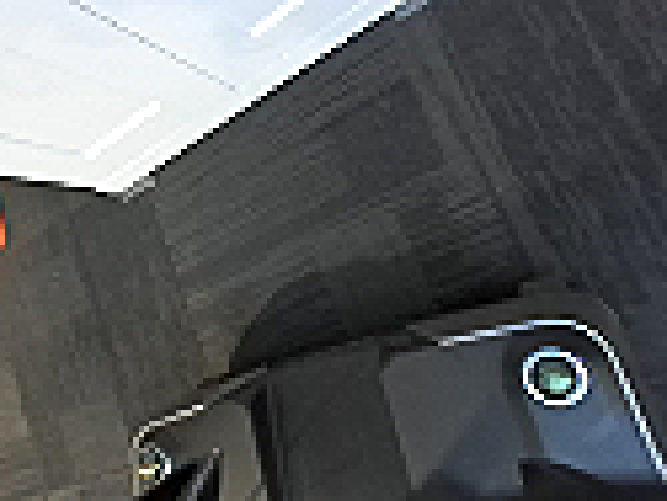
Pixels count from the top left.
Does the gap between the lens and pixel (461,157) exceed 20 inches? yes
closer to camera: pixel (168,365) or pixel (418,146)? pixel (418,146)
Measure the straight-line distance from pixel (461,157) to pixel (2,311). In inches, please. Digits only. 48.1
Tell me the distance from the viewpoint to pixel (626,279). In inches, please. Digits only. 27.6
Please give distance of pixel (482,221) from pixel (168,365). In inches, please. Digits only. 27.8
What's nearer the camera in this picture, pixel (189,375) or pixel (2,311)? pixel (189,375)
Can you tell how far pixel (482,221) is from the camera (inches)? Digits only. 30.3
